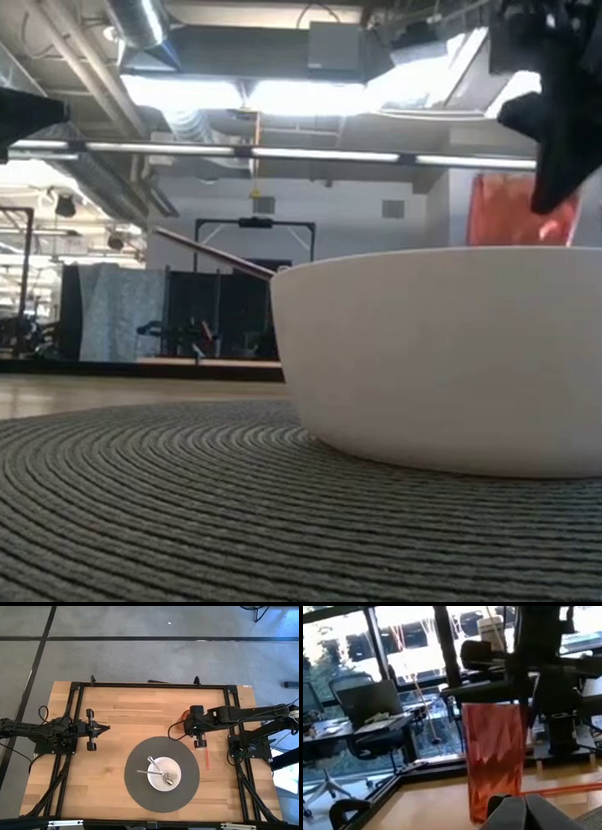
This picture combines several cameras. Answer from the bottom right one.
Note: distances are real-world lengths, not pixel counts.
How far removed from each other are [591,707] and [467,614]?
93.98 inches

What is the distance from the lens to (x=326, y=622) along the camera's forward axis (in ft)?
11.958

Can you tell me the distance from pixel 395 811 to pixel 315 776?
3361 mm

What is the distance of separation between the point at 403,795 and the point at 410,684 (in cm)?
286.8

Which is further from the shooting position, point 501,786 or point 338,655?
point 338,655

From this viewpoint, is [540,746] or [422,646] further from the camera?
[422,646]

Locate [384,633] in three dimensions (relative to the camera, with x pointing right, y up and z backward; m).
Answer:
(-0.630, 0.789, -3.569)

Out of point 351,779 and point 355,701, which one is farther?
point 351,779

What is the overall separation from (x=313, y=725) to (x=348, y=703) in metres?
0.532

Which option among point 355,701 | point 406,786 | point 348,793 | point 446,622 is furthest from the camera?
point 348,793

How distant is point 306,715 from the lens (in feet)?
10.105

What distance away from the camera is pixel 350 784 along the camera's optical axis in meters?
3.592

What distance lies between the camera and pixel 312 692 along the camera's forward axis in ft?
12.213

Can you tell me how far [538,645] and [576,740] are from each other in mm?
341

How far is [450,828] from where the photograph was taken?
1.894ft

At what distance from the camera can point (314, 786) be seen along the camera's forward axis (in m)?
3.683

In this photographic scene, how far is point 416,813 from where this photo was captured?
26.56 inches

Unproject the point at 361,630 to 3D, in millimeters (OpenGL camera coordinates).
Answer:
(-841, 820, -3594)

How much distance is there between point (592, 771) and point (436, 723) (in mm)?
2627

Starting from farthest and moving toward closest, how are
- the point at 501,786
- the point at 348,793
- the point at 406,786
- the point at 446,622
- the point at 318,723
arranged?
the point at 348,793, the point at 318,723, the point at 446,622, the point at 406,786, the point at 501,786

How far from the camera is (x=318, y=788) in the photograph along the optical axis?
353.6 cm

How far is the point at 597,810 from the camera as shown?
0.506 m

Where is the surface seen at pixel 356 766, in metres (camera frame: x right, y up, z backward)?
(-0.920, -0.478, -3.593)
